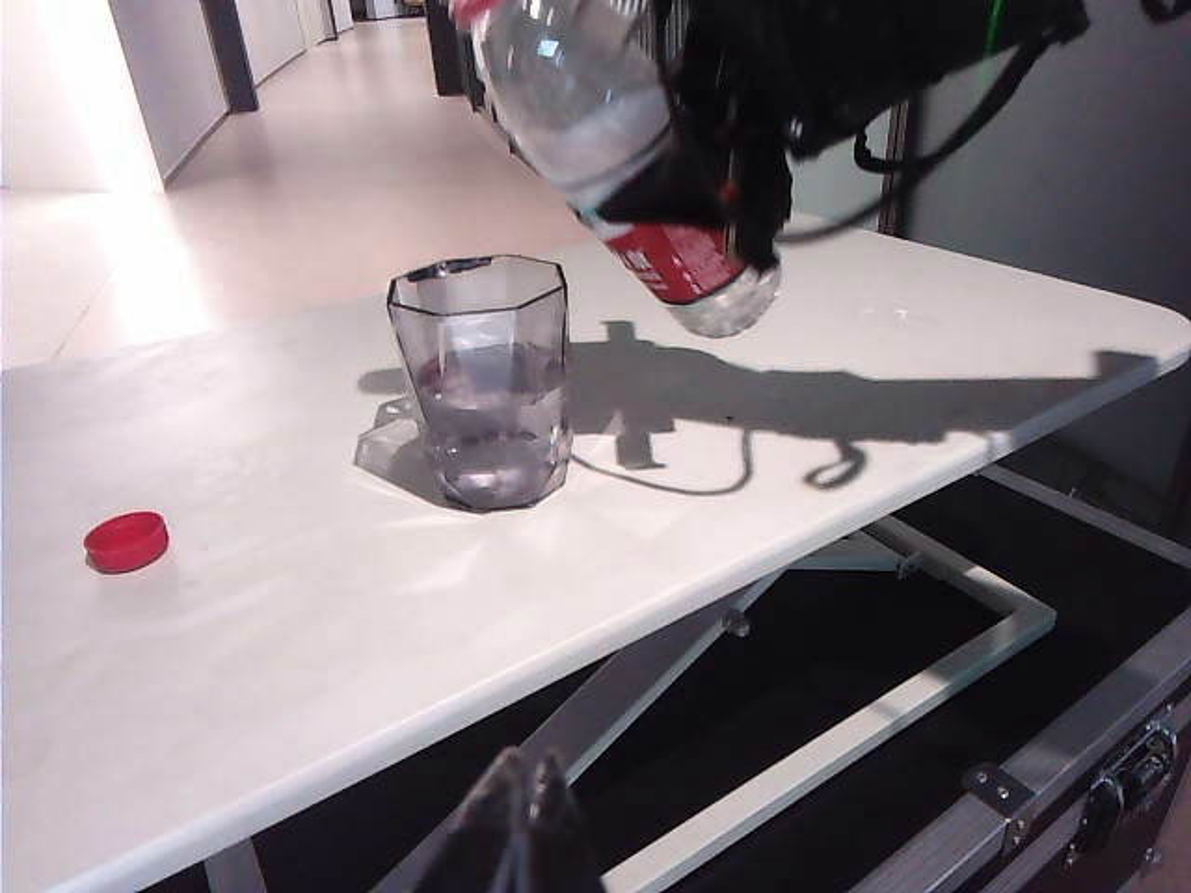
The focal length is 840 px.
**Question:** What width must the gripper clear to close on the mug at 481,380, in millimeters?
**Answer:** The true width of the mug at 481,380 is 69 millimeters.

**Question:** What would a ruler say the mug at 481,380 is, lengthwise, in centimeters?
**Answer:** Lengthwise, the mug at 481,380 comes in at around 12.4 centimeters.

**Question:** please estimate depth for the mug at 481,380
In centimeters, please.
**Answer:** The estimated depth of the mug at 481,380 from the camera is 37.0 centimeters.

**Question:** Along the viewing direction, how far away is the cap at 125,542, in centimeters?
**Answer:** From where the picture was taken, the cap at 125,542 is about 37.6 centimeters away.

